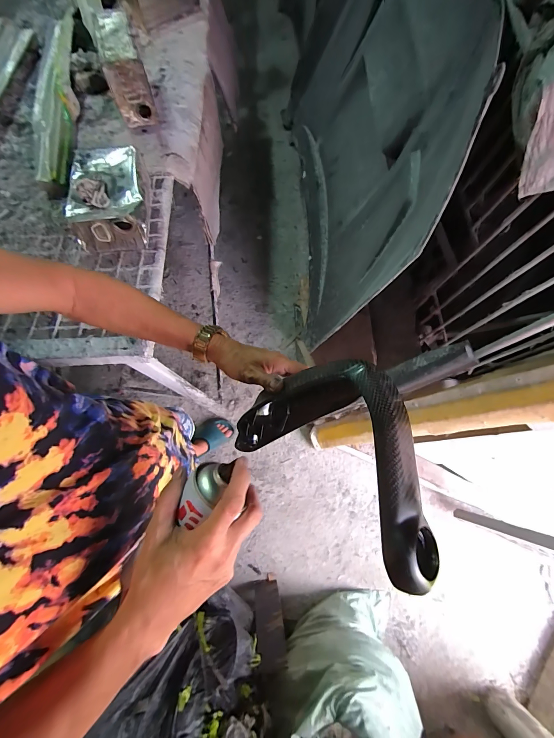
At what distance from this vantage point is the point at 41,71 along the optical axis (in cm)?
100.2

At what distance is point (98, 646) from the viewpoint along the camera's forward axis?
246 millimetres

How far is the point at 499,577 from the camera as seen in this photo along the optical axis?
1.289m

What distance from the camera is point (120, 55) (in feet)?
2.649

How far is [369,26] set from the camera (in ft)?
4.548

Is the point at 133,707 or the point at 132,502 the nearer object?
the point at 132,502

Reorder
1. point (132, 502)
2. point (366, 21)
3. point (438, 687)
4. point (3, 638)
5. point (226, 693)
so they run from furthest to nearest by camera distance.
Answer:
point (366, 21) → point (438, 687) → point (226, 693) → point (132, 502) → point (3, 638)

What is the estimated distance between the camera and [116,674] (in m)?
0.247

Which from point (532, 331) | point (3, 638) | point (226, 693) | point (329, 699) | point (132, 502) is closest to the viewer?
point (3, 638)

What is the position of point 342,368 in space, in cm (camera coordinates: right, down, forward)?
(6.3, -0.1, 28.4)

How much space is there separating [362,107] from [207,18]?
0.738 meters

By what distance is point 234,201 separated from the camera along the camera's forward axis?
6.371 feet

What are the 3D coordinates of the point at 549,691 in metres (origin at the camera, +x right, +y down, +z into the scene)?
(1.027, 1.215, 1.120)

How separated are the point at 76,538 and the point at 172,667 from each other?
0.915 meters

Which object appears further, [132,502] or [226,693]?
[226,693]

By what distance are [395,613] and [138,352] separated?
4.797 feet

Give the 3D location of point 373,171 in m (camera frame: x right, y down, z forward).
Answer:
(0.406, -0.832, 1.252)

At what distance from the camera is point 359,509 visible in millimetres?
1382

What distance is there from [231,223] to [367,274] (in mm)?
1169

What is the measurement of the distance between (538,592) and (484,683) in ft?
1.423

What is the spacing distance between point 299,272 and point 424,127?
911mm

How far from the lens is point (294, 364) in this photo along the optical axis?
37.4 centimetres
